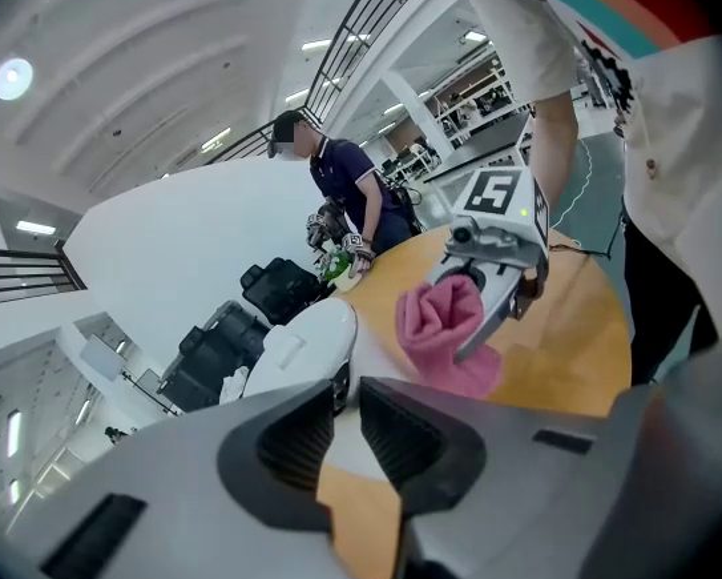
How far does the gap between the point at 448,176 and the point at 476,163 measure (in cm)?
26.4

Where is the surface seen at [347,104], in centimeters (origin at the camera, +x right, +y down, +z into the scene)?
(-24.1, -434.8, 368.2)

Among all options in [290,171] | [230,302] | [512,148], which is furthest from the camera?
[290,171]

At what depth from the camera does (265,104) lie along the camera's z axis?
17.170 feet

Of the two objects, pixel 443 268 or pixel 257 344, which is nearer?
pixel 443 268

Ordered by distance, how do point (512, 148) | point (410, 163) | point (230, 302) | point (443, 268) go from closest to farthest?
point (443, 268) → point (512, 148) → point (230, 302) → point (410, 163)

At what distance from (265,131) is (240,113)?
3293 mm

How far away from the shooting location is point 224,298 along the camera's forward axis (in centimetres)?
250.1

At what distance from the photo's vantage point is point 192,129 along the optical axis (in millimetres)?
4210

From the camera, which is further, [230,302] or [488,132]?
[230,302]

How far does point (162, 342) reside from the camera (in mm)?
2081

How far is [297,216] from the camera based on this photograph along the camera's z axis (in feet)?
9.883

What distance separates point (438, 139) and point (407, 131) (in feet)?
15.074

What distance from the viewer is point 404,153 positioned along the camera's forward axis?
269.34 inches

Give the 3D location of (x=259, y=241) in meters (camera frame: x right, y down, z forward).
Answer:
(-1.497, -0.710, 2.725)

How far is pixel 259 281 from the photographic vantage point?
93.00 inches

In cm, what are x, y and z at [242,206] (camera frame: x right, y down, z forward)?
(-174.7, -122.5, 256.0)

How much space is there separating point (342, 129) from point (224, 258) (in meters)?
4.754

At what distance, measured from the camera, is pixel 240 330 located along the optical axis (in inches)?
78.82

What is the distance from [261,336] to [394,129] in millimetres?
8423

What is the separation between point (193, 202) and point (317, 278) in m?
2.182

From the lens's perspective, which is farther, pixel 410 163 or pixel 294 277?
pixel 410 163

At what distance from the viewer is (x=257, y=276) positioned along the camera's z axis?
91.14 inches
